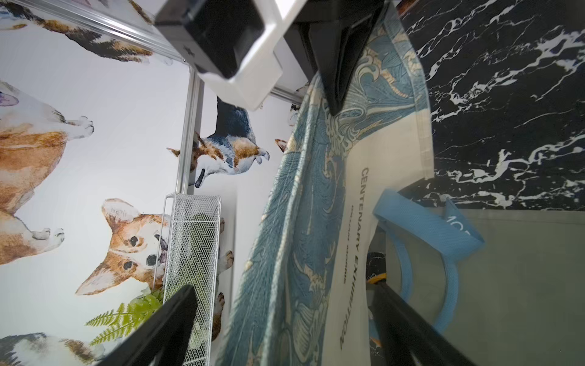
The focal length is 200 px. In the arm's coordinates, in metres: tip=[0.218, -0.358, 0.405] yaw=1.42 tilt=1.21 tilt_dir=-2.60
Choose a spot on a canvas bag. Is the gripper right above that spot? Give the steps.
Canvas bag: pixel (356, 153)
Going straight down, the gripper lands at: (521, 268)
Gap right in the image: about -0.038 m
Gap up in the image: about 0.111 m
Image right, in the arm's axes = (cos(yaw), sin(yaw)) = (cos(1.42), sin(1.42)) = (0.150, 0.989)
Image up, in the arm's axes = (-sin(yaw), cos(yaw)) = (-0.989, 0.150)
Move = gap right * image right + gap up * image up = -0.038 * (0.150, 0.989) + 0.111 * (-0.989, 0.150) = (-0.115, -0.021) m
Goal = tip + move = (0.218, -0.358) + (-0.115, -0.021) = (0.103, -0.379) m
Length of the move = sqrt((-0.115)^2 + (-0.021)^2) = 0.117 m
Lined up (within 0.02 m)? 0.117 >= 0.02, so no
